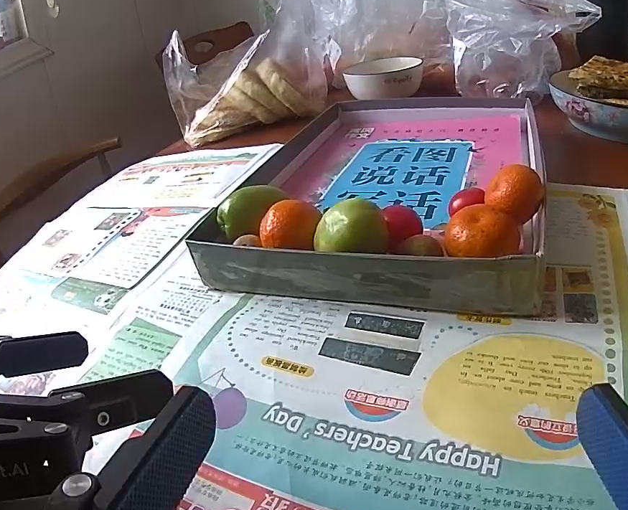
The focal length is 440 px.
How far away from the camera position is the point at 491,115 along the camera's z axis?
44.1cm

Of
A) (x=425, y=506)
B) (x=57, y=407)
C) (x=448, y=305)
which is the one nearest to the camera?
(x=57, y=407)

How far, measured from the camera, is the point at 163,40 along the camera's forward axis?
1.327 metres

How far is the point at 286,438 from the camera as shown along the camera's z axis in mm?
193

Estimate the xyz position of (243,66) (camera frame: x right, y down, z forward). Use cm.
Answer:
(-10.3, -25.2, 55.3)

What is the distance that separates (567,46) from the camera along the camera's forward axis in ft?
1.810

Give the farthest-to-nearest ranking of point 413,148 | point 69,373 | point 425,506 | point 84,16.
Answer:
point 84,16
point 413,148
point 69,373
point 425,506

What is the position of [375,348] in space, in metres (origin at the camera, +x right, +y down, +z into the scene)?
(0.031, 0.049, 0.228)

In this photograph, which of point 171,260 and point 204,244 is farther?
point 171,260

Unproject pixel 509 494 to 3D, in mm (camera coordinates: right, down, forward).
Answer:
(73, 95, 142)

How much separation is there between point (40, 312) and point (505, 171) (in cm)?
38.8

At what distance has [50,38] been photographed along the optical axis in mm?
952

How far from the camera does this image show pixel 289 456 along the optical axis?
18.3cm

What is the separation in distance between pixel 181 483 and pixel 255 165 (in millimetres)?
443

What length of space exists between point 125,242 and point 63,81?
947mm

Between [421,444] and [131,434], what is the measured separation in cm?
15.2

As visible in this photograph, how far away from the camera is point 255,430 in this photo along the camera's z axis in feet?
0.659

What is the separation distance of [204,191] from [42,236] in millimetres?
238

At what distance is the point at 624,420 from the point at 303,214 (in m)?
0.219

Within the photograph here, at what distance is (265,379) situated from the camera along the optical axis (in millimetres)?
226

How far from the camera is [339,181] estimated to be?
388 mm

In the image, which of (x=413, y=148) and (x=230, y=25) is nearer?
(x=413, y=148)

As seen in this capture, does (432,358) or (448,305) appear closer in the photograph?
(432,358)
